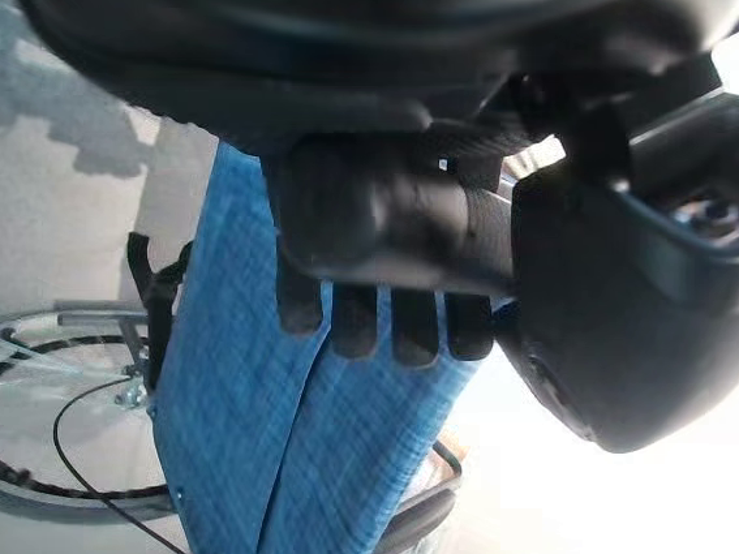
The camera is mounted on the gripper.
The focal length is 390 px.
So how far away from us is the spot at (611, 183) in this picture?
The spot at (611, 183) lies at roughly 2.3 inches from the camera.
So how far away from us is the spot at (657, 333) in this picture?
The spot at (657, 333) lies at roughly 2.3 inches from the camera.
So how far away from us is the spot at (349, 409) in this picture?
The spot at (349, 409) lies at roughly 9.0 inches from the camera.
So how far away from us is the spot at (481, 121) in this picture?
The spot at (481, 121) lies at roughly 2.9 inches from the camera.
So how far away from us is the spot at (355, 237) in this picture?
The spot at (355, 237) lies at roughly 2.8 inches from the camera.
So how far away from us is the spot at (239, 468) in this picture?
The spot at (239, 468) lies at roughly 12.6 inches from the camera.
